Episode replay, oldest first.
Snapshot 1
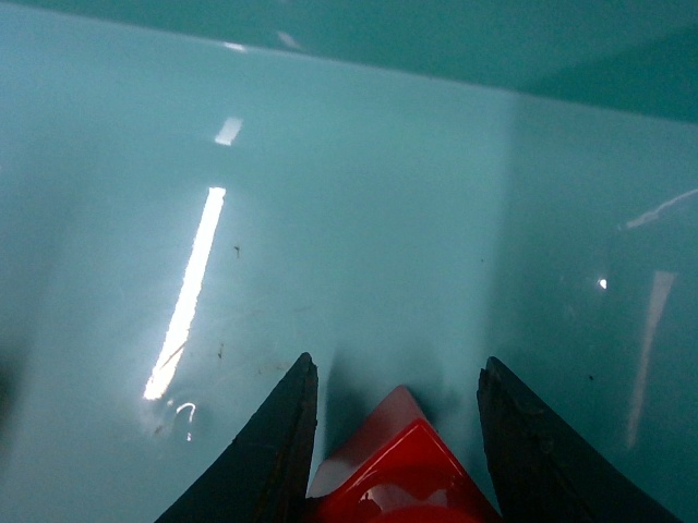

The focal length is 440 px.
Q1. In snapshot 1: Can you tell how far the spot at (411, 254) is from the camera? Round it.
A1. ~5 inches.

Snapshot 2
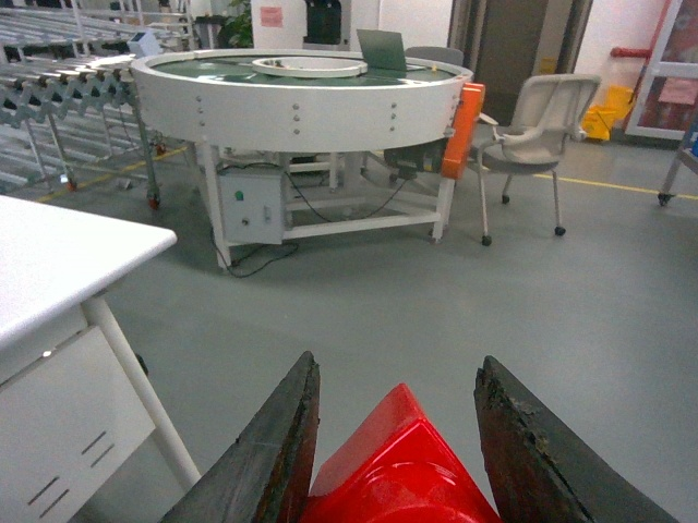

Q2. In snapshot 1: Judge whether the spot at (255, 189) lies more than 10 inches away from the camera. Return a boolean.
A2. False

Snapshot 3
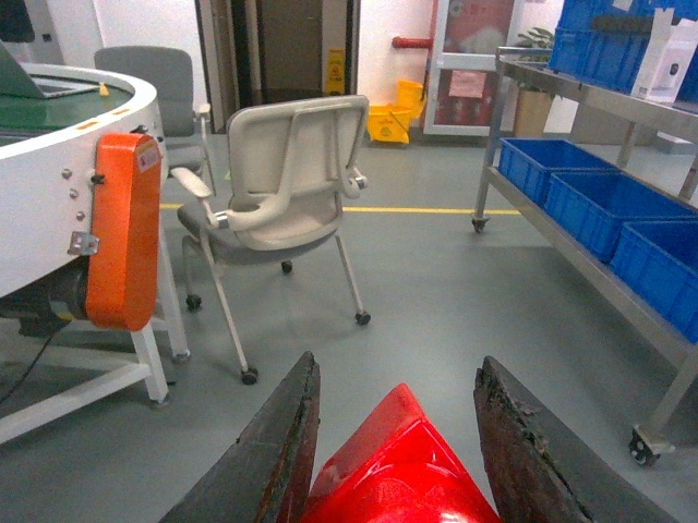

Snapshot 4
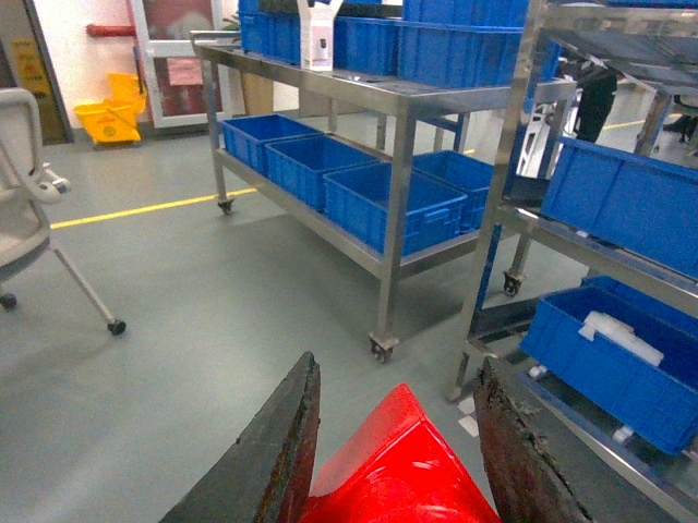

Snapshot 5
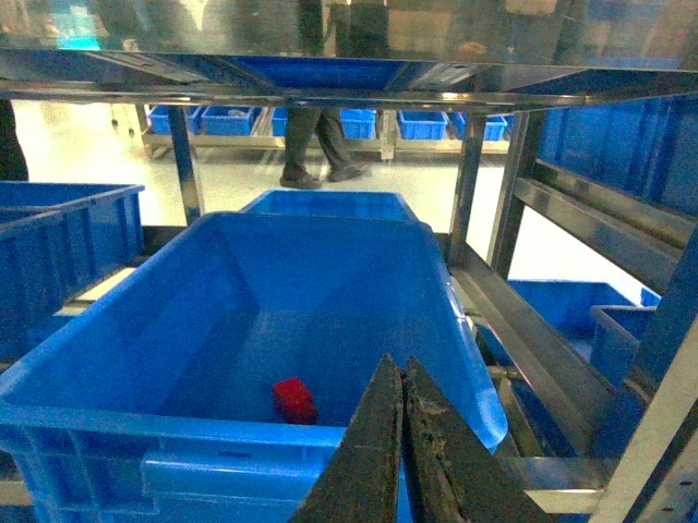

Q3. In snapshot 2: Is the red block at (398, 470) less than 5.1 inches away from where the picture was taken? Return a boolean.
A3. True

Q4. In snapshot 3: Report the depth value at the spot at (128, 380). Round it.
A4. ~49 inches.

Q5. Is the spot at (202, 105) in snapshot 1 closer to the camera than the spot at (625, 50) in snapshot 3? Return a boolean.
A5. True

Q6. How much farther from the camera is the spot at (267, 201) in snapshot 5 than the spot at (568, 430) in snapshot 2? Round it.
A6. 36 inches.

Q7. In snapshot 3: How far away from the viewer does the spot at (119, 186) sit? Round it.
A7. ~37 inches.

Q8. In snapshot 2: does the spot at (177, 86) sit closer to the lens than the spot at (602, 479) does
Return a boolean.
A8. False

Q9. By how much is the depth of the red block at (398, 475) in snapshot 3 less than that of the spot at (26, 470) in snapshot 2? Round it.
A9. 23 inches.

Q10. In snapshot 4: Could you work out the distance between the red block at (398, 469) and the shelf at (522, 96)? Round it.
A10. ~39 inches.

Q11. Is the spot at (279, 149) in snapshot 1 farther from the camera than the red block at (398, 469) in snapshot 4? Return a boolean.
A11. True

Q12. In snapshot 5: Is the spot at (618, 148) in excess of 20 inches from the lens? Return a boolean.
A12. True

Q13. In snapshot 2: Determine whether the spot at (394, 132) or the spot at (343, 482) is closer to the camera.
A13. The spot at (343, 482).

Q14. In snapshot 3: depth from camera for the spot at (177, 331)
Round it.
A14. ~58 inches.

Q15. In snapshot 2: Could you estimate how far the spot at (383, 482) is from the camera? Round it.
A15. ~3 inches.

